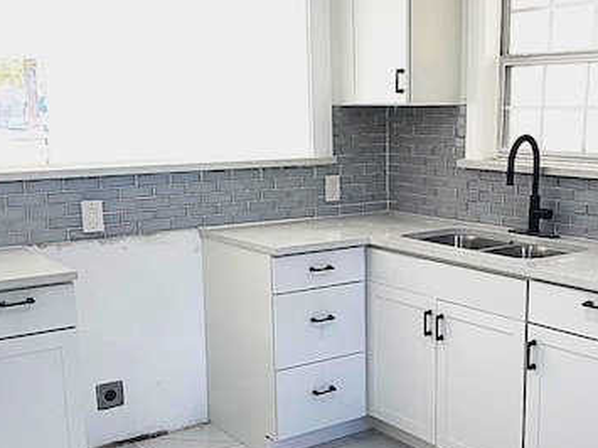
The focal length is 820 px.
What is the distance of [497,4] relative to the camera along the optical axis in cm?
342

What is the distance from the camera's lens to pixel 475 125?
3.49m

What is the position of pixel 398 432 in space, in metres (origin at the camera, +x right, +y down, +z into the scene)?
(0.40, 0.85, 3.26)

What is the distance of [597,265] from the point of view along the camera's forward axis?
2555mm

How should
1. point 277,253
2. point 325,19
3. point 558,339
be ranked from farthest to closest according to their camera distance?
point 325,19 → point 277,253 → point 558,339

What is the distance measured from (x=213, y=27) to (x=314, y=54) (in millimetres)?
857

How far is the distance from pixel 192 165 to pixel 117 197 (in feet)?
1.11

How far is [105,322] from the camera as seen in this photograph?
3.34 metres

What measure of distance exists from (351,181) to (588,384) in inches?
70.3

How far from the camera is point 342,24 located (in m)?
3.71

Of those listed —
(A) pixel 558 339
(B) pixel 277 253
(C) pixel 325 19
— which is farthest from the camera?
(C) pixel 325 19

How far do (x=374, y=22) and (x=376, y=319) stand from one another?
126 centimetres

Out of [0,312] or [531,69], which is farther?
[531,69]

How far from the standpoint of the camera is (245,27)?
4131 millimetres

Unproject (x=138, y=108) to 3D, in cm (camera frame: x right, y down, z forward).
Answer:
(-94, -68, 505)

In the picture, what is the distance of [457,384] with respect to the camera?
286cm

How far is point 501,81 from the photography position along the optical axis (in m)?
3.48

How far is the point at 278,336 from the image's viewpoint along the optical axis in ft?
10.1

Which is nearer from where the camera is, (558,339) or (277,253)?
(558,339)

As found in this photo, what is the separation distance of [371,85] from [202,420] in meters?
1.64

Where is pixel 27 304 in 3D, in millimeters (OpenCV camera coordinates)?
(-817, 246, 2553)

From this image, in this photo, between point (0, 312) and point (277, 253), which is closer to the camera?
point (0, 312)

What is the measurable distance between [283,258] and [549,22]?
1424 millimetres
